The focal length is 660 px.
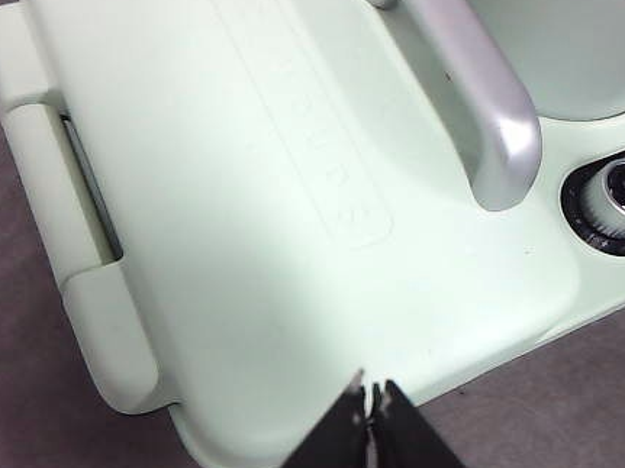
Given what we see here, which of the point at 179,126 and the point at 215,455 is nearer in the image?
the point at 215,455

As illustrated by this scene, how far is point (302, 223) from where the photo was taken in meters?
0.251

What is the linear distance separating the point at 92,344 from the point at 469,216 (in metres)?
0.148

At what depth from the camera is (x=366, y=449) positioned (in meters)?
0.103

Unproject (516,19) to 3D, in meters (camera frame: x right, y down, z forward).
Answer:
(0.091, -0.096, 0.290)

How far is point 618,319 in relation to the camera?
1.147 ft

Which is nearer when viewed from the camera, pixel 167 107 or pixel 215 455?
pixel 215 455

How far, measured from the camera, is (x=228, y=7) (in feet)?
0.958

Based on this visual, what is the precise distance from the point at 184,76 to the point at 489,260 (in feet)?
0.470

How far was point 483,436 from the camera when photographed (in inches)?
12.35

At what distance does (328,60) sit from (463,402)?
0.176 m

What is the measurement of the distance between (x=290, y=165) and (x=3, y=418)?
0.538ft

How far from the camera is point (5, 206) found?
13.13 inches

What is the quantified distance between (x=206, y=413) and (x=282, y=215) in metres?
0.077

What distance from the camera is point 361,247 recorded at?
25.0 cm

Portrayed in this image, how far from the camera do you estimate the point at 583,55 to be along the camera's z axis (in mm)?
291

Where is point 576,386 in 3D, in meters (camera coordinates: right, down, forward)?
(0.136, 0.079, 0.330)

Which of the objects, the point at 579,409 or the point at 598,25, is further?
the point at 579,409

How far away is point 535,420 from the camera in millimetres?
320

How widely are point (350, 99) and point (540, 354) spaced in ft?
0.551

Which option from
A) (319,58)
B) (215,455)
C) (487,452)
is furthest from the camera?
(487,452)

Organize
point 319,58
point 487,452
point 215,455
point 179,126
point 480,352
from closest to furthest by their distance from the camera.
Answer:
point 215,455 → point 480,352 → point 179,126 → point 319,58 → point 487,452

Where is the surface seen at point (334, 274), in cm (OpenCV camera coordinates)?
(0.8, 1.5, 24.4)
